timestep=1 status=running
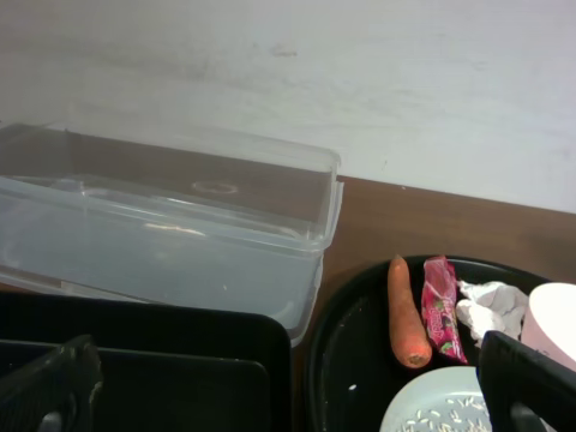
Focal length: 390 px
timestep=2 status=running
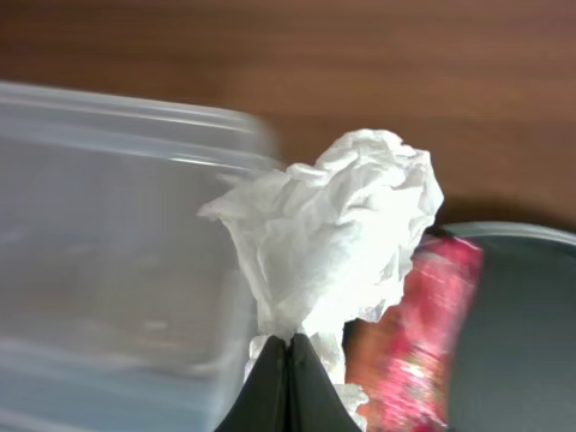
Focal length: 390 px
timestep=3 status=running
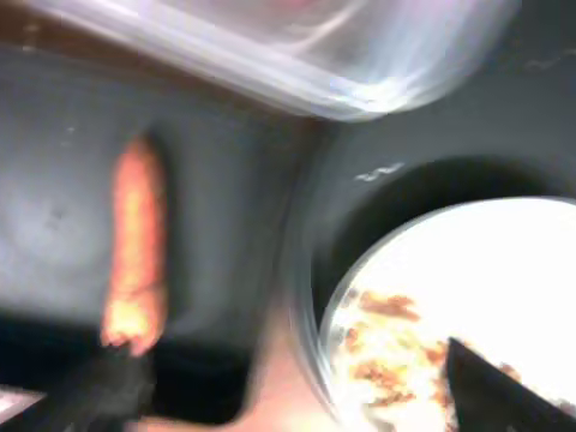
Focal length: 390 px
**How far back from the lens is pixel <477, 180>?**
In camera coordinates, pixel <477, 180> has a depth of 8.9in.

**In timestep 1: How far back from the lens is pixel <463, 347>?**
Along the camera's viewing axis, pixel <463, 347> is 13.2in out.

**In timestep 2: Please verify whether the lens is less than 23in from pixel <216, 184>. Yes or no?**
yes

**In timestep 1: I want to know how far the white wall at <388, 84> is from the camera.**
The distance from the camera to the white wall at <388, 84> is 22.1in.

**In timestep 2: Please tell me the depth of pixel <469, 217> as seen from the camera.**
Relative to the camera, pixel <469, 217> sits at a depth of 11.0in.

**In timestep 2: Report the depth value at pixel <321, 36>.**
The estimated depth of pixel <321, 36> from the camera is 12.0in.

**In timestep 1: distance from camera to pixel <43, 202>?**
Pixel <43, 202> has a depth from the camera of 11.5in.

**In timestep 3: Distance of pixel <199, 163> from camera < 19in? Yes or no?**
yes

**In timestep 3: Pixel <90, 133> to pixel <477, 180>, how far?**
In the real scene, pixel <90, 133> and pixel <477, 180> are separated by 8.8in, point to point.

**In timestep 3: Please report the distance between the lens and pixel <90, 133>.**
The distance between the lens and pixel <90, 133> is 8.6in.

